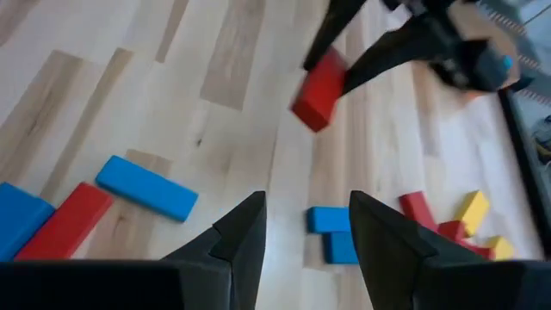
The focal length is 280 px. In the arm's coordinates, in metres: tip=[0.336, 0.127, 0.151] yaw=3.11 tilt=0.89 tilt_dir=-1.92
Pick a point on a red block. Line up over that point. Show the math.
Red block: pixel (54, 244)
Spot straight below the gripper: (226, 254)
Gap right in the picture ≈ -0.119 m
Gap up in the picture ≈ -0.003 m
Picture right, in the arm's axes = (cos(yaw), sin(yaw)) = (cos(3.11), sin(3.11)) = (-1.000, 0.032)
Picture up, in the arm's axes = (-sin(yaw), cos(yaw)) = (-0.032, -1.000)
Move = gap right * picture right + gap up * picture up = -0.119 * (-1.000, 0.032) + (-0.003) * (-0.032, -1.000) = (0.119, -0.001) m
Goal = tip + move = (0.336, 0.127) + (0.119, -0.001) = (0.455, 0.126) m
Length of the move = sqrt(0.119^2 + (-0.001)^2) = 0.119 m
Lined up to begin with (within 0.02 m)? 0.119 >= 0.02, so no
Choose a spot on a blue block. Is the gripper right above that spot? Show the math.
Blue block: pixel (129, 180)
Spot straight below the gripper: (226, 254)
Gap right in the picture ≈ -0.085 m
Gap up in the picture ≈ 0.048 m
Picture right, in the arm's axes = (cos(yaw), sin(yaw)) = (cos(3.11), sin(3.11)) = (-1.000, 0.032)
Picture up, in the arm's axes = (-sin(yaw), cos(yaw)) = (-0.032, -1.000)
Move = gap right * picture right + gap up * picture up = -0.085 * (-1.000, 0.032) + 0.048 * (-0.032, -1.000) = (0.083, -0.051) m
Goal = tip + move = (0.336, 0.127) + (0.083, -0.051) = (0.419, 0.076) m
Length of the move = sqrt(0.083^2 + (-0.051)^2) = 0.097 m
Lined up (within 0.02 m)? 0.097 >= 0.02, so no
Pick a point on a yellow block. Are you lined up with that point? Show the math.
Yellow block: pixel (475, 207)
Spot straight below the gripper: (226, 254)
Gap right in the picture ≈ 0.329 m
Gap up in the picture ≈ 0.076 m
Picture right, in the arm's axes = (cos(yaw), sin(yaw)) = (cos(3.11), sin(3.11)) = (-1.000, 0.032)
Picture up, in the arm's axes = (-sin(yaw), cos(yaw)) = (-0.032, -1.000)
Move = gap right * picture right + gap up * picture up = 0.329 * (-1.000, 0.032) + 0.076 * (-0.032, -1.000) = (-0.331, -0.065) m
Goal = tip + move = (0.336, 0.127) + (-0.331, -0.065) = (0.005, 0.062) m
Length of the move = sqrt((-0.331)^2 + (-0.065)^2) = 0.337 m
Lined up (within 0.02 m)? 0.337 >= 0.02, so no
